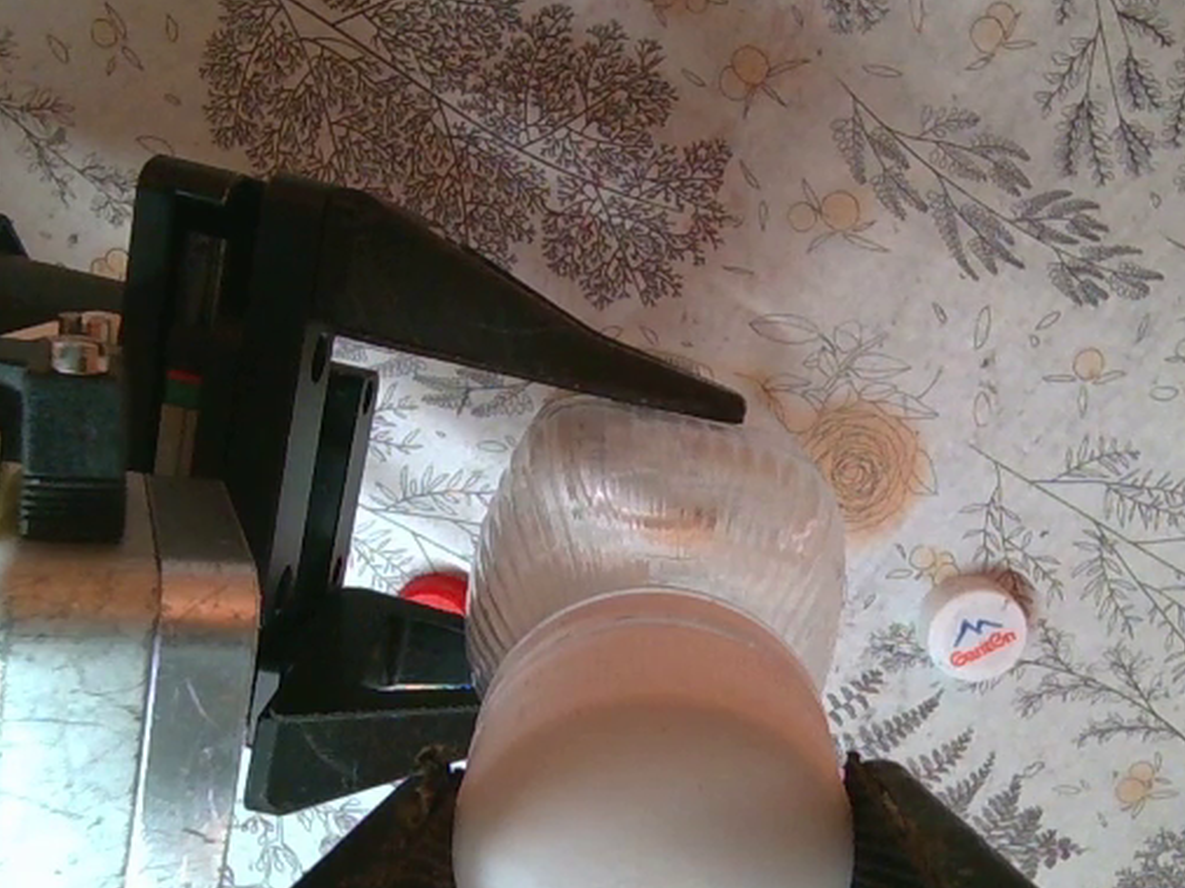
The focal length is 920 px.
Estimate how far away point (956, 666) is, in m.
0.287
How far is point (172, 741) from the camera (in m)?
0.093
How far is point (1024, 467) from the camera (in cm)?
28.3
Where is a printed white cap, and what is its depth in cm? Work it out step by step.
Location: (975, 626)
Edge pixels: (923, 629), (1026, 629)
Span in pixels = 1026 − 923 = 103 px
Actual span ≈ 3.2 cm
Distance from the camera = focal length × actual span ÷ span in pixels = 920 × 3.2 ÷ 103 = 28.6 cm
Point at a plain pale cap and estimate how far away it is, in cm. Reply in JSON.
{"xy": [654, 837], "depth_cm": 8.5}
